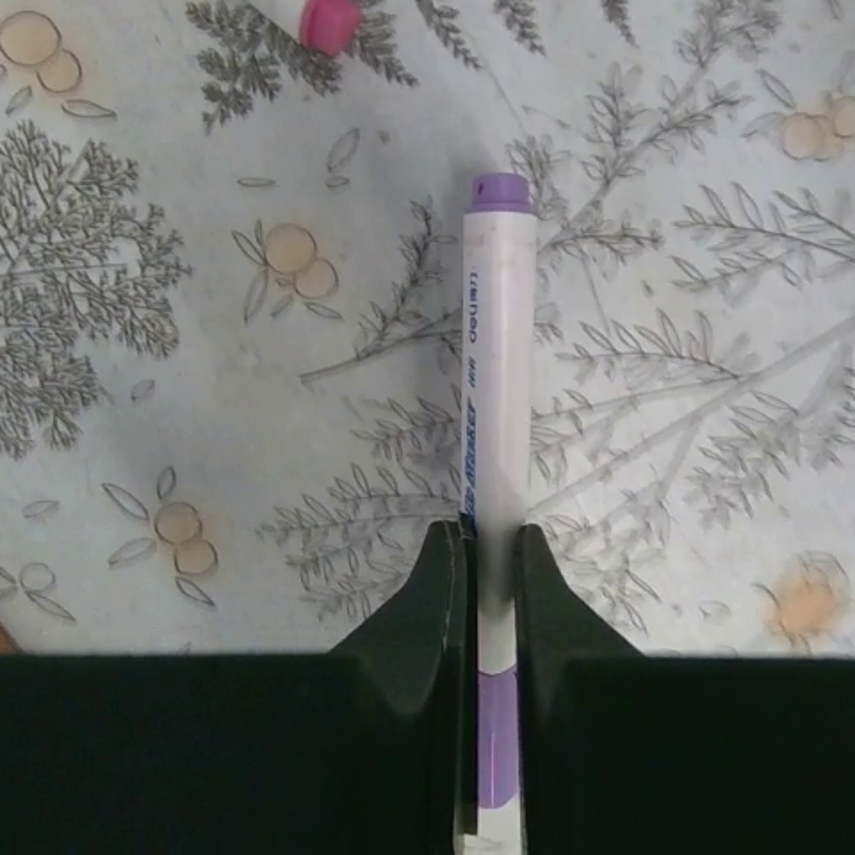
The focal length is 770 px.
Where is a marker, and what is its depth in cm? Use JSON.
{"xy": [501, 218], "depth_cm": 13.3}
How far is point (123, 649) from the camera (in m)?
0.162
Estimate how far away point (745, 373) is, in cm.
16.2
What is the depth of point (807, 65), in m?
0.152
